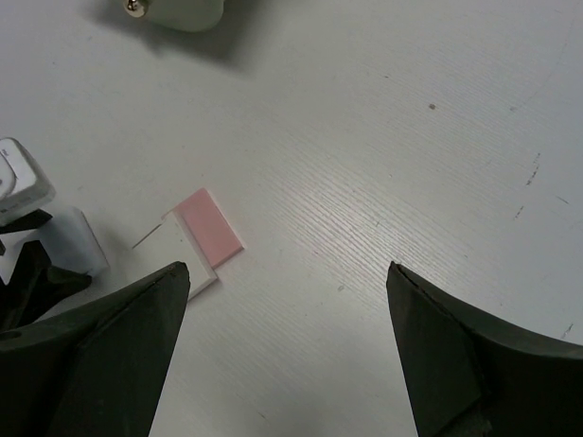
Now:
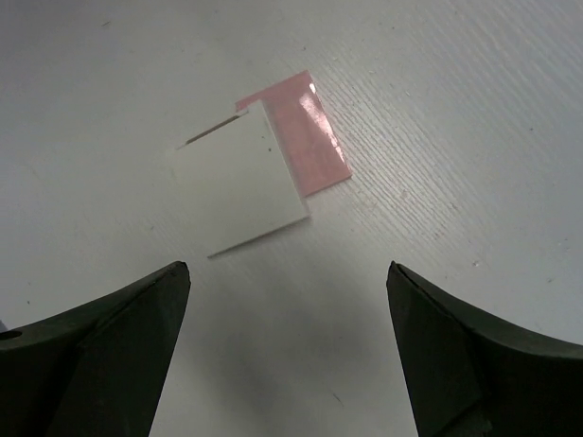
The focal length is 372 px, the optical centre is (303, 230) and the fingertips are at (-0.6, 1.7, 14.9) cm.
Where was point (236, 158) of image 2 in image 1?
[161, 250]
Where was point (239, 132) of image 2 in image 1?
[161, 233]
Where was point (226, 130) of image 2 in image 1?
[154, 233]
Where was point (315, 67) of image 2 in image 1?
[209, 184]
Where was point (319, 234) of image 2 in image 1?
[231, 291]
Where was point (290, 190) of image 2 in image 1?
[198, 265]
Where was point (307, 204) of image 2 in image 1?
[215, 273]
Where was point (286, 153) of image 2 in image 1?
[194, 241]
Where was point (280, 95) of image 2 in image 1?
[187, 205]
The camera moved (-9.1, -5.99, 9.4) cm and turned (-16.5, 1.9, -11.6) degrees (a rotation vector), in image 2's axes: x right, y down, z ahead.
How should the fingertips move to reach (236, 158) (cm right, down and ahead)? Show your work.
In image 1: (161, 250)
Lens distortion: small
With the camera's turn undone = (161, 250) rotated by (16.5, -1.9, 11.6) degrees = (151, 109)
Parallax in x = 151 − 236 = -85 px
Pixels from centre = 151 − 303 = -152 px
Depth = (focal length × move right − pixels from centre × move ahead) / parallax = (372 × (-9.1) − (-152) × 9.4) / (-85) = (-3385.2 − (-1428.8)) / (-85) = -1956.4 / (-85) = 23.0 cm
Right of the camera = (x − centre x) × depth / focal length = (236 − 303) × 23.0 / 372 = -4.1 cm
Down from the camera = (y − centre y) × depth / focal length = (158 − 230) × 23.0 / 372 = -4.5 cm
Offset = (right, down, depth) − fingertips = (-4.1, -4.5, 23.0) − (-0.6, 1.7, 14.9) = (-3.5, -6.2, 8.1) cm
Between the fingers? no
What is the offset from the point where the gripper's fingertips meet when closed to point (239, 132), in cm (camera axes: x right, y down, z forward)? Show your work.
In image 1: (161, 233)
Lens distortion: small
With the camera's turn undone = (161, 233) rotated by (16.5, -1.9, 11.6) degrees = (153, 90)
Parallax in x = 153 − 239 = -86 px
Pixels from centre = 153 − 303 = -150 px
Depth = (focal length × move right − pixels from centre × move ahead) / parallax = (372 × (-9.1) − (-150) × 9.4) / (-86) = (-3385.2 − (-1410)) / (-86) = -1975.2 / (-86) = 23.0 cm
Right of the camera = (x − centre x) × depth / focal length = (239 − 303) × 23.0 / 372 = -4.0 cm
Down from the camera = (y − centre y) × depth / focal length = (132 − 230) × 23.0 / 372 = -6.1 cm
Offset = (right, down, depth) − fingertips = (-4.0, -6.1, 23.0) − (-0.6, 1.7, 14.9) = (-3.4, -7.8, 8.1) cm
Between the fingers? no
